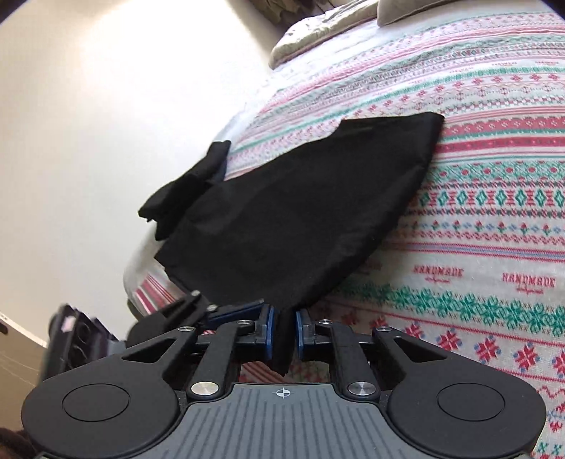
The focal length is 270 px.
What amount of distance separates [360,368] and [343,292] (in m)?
0.17

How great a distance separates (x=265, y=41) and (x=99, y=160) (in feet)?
5.57

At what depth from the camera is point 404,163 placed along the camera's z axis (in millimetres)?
241

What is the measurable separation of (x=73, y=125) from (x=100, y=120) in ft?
0.56

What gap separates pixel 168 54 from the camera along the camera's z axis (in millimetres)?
1407

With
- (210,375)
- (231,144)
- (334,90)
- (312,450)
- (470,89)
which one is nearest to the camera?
(312,450)

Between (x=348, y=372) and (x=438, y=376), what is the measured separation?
0.99 inches

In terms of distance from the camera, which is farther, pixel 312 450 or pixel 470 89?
pixel 470 89

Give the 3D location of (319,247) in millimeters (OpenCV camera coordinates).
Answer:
(37, 18, 264)

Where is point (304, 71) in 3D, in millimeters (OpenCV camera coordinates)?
(73, -556, 817)

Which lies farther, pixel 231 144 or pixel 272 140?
pixel 231 144

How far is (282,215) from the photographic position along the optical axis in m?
0.33

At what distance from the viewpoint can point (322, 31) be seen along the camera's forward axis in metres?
0.95

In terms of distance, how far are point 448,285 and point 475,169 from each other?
0.363ft

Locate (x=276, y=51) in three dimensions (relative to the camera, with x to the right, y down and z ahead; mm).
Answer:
(-34, -948, 1194)

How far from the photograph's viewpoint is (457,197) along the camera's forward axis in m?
0.19

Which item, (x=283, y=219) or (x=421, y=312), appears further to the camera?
(x=283, y=219)

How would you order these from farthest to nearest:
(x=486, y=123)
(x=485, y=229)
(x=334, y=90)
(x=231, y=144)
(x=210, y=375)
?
(x=231, y=144) > (x=334, y=90) > (x=486, y=123) > (x=485, y=229) > (x=210, y=375)

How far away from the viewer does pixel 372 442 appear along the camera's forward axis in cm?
3.8

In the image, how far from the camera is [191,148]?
1544 millimetres

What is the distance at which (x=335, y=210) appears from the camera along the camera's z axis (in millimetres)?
270

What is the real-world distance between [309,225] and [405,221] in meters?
0.11

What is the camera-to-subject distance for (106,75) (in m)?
1.15
